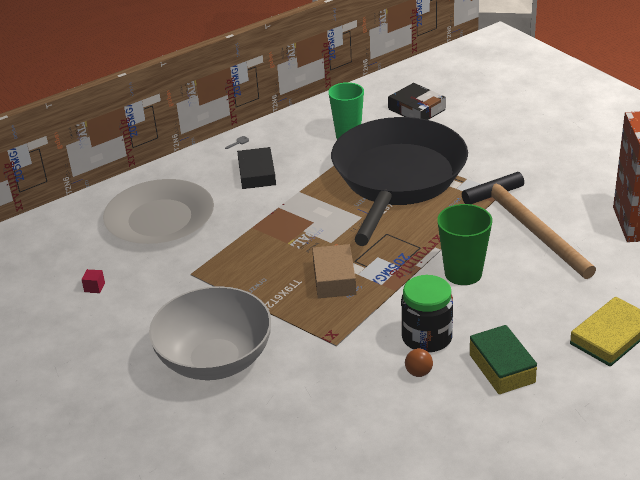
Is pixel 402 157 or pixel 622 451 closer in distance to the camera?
pixel 622 451

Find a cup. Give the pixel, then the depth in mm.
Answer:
(346, 106), 2051 mm

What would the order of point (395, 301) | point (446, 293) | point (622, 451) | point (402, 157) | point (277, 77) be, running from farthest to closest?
point (277, 77) > point (402, 157) > point (395, 301) > point (446, 293) > point (622, 451)

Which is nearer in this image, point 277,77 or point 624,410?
point 624,410

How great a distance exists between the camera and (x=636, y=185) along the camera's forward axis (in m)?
1.758

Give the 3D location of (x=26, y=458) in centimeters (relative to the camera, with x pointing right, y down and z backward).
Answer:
(-39.4, 29.4, -152.4)

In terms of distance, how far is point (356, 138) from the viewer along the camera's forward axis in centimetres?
206.2

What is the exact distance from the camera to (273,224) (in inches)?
75.35

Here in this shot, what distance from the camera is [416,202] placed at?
6.353 ft

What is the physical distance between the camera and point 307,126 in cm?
216.4

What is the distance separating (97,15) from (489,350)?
3293mm

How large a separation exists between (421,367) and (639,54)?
2.747 meters

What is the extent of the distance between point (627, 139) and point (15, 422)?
1017 mm

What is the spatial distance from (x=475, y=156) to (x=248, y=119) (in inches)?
19.69

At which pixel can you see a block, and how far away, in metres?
(93, 281), 1.782 metres

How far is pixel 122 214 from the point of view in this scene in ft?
6.397

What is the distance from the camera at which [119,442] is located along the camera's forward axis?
1538 millimetres

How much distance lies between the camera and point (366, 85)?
2.277 metres

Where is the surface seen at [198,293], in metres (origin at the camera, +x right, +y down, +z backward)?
(-0.181, 0.080, -1.693)
